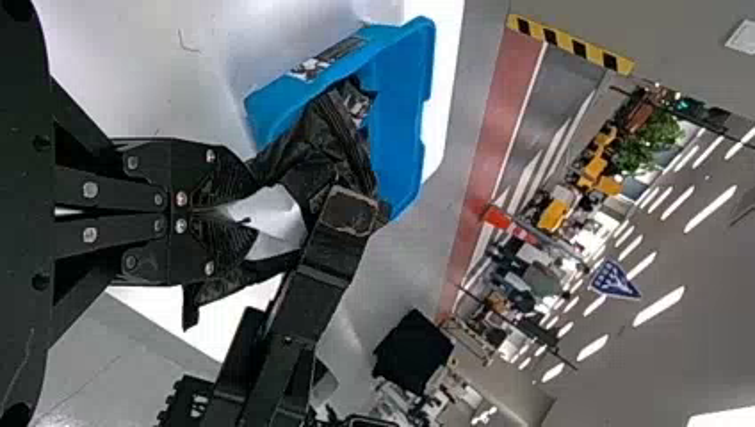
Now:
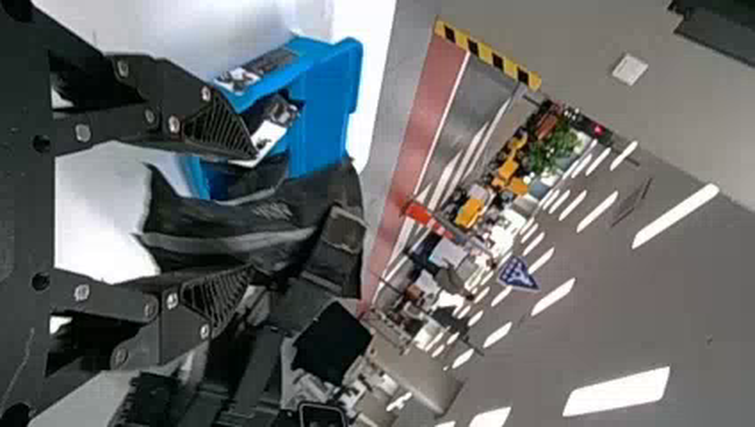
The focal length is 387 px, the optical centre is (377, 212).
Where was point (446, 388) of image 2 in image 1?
[535, 404]
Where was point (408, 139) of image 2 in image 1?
[483, 141]
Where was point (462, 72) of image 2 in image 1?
[537, 67]
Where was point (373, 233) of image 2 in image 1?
[448, 241]
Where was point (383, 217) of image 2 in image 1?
[460, 225]
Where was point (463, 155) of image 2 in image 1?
[543, 156]
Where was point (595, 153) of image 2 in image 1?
[703, 143]
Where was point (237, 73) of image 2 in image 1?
[310, 64]
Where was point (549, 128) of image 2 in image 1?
[643, 120]
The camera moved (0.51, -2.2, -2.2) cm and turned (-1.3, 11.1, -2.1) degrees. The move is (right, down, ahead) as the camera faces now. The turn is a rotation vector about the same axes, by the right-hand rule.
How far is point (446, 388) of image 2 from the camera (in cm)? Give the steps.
Same point in image 1: (535, 404)
Lens distortion: small
Corrected for the turn = (535, 404) rotated by (1.3, -11.1, 2.1) degrees = (445, 387)
Disparity in x = 445 − 446 = -1 px, too small to triangulate
Depth by eye ≈ 674.4 cm
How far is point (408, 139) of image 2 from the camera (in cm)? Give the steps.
Same point in image 1: (483, 141)
Lens distortion: small
Corrected for the turn = (483, 141) rotated by (1.3, -11.1, 2.1) degrees = (408, 137)
Disparity in y = 137 − 139 = -2 px, too small to triangulate
Depth by eye ≈ 356.2 cm
